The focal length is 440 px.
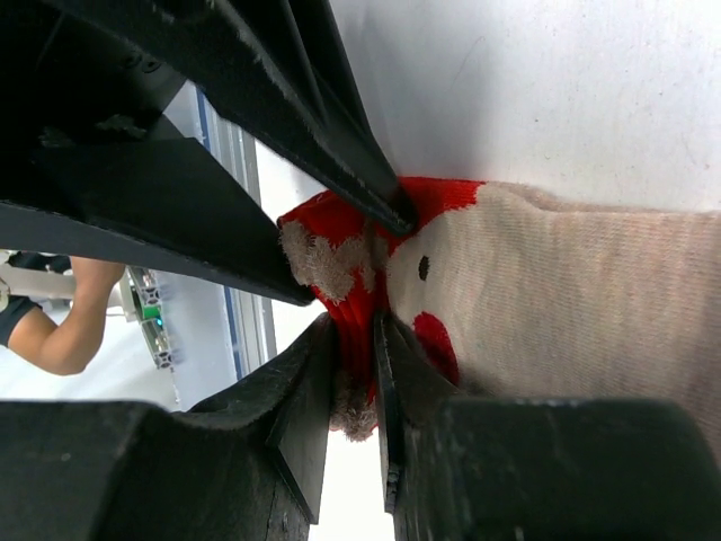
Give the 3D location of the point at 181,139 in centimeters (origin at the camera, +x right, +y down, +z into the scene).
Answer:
(-5.8, -4.0, 13.5)

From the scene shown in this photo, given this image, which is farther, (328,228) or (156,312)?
(156,312)

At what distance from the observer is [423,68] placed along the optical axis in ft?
0.40

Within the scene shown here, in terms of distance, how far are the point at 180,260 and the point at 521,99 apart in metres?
0.09

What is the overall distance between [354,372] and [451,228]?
0.181 ft

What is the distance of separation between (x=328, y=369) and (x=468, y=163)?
0.07 m

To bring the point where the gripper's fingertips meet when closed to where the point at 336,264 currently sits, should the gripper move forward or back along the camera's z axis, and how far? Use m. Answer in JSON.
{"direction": "back", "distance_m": 0.020}

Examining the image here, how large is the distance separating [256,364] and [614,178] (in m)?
0.28

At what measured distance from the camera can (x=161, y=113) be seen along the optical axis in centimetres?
14.2

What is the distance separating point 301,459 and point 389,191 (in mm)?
68

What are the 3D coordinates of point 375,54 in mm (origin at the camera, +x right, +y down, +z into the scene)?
(2, -67, 137)

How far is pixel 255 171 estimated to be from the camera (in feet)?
0.81

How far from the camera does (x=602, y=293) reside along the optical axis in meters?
0.08

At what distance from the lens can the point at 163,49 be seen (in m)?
0.07

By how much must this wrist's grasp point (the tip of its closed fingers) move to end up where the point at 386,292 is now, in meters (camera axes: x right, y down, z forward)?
(0.011, -0.011, -0.008)

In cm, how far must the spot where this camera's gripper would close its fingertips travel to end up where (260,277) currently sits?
3.8

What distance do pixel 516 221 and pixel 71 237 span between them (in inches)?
3.95

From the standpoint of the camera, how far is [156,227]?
10.8 cm

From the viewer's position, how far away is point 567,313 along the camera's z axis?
8.7cm

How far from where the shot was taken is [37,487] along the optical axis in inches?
1.20

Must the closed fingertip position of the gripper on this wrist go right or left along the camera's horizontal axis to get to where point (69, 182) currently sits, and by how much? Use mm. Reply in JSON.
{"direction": "left", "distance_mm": 61}

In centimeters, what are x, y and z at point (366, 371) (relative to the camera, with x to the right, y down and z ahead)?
(-0.1, 3.2, 13.7)

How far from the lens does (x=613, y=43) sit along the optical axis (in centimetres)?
7.9

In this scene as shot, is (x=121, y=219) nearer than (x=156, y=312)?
Yes

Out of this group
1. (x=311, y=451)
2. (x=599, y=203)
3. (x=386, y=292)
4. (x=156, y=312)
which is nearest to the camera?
(x=599, y=203)

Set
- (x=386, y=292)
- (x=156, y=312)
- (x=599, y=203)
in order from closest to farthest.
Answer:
(x=599, y=203)
(x=386, y=292)
(x=156, y=312)

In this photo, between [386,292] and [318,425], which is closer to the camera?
[318,425]
